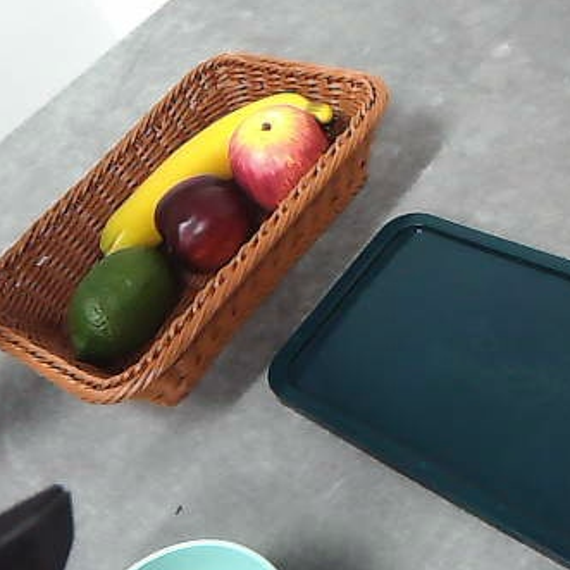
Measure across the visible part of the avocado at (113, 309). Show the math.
True size ≈ 8.4 cm
Edges: (75, 349), (166, 257)
Size in pixels = √((166 - 75)² + (349 - 257)²) = 129 px
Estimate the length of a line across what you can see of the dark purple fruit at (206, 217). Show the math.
True size ≈ 6.3 cm
Edges: (172, 252), (238, 186)
Size in pixels = √((238 - 172)² + (252 - 186)²) = 93 px
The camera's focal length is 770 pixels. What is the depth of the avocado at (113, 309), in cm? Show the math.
Distance = focal length × true size / size in pixels = 770 × 8.4 / 129 = 50.1 cm
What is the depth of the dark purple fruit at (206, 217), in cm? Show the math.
Distance = focal length × true size / size in pixels = 770 × 6.3 / 93 = 52.2 cm
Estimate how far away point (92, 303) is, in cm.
49.2
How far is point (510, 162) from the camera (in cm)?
54.8
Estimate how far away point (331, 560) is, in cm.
40.5
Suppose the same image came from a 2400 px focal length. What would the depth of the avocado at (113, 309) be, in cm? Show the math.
Distance = focal length × true size / size in pixels = 2400 × 8.4 / 129 = 156.3 cm
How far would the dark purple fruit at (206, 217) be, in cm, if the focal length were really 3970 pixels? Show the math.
Distance = focal length × true size / size in pixels = 3970 × 6.3 / 93 = 268.9 cm
